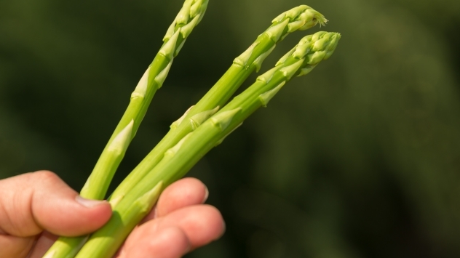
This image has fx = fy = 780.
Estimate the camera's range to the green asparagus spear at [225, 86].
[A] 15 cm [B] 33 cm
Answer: B
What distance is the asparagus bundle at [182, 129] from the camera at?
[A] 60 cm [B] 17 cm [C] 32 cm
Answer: C
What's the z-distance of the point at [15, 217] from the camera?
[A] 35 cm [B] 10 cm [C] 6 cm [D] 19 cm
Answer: A
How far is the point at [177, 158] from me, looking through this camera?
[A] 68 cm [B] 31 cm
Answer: B
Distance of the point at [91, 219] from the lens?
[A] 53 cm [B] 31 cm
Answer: B
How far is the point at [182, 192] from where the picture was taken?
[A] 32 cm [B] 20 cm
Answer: A
